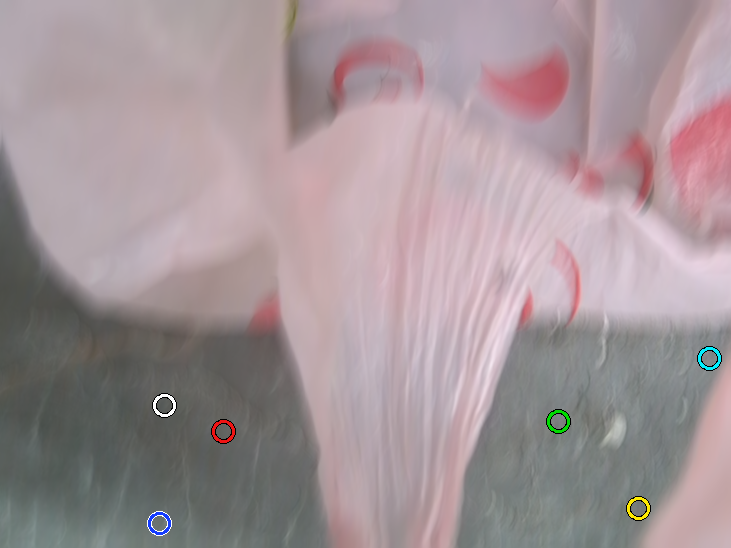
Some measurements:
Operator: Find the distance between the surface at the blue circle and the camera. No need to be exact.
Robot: 228 millimetres
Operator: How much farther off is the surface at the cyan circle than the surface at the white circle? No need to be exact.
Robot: 66 millimetres
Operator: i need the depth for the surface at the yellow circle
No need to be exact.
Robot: 274 millimetres
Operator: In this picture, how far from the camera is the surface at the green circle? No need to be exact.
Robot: 278 millimetres
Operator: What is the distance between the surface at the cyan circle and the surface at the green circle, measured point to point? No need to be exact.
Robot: 104 millimetres
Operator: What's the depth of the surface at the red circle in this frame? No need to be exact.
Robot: 244 millimetres
